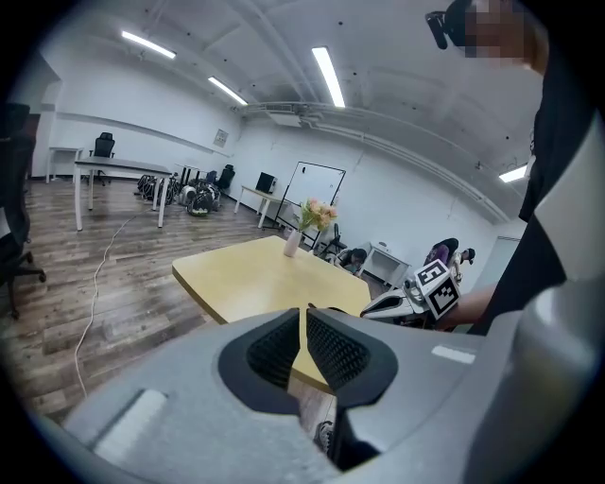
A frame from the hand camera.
Input: I wonder if the whiteboard at 318,185 is further away from the camera than the spot at 199,139. Write 1 for yes and 0 for no.
Output: 0
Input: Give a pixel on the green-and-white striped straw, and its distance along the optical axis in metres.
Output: No green-and-white striped straw in view.
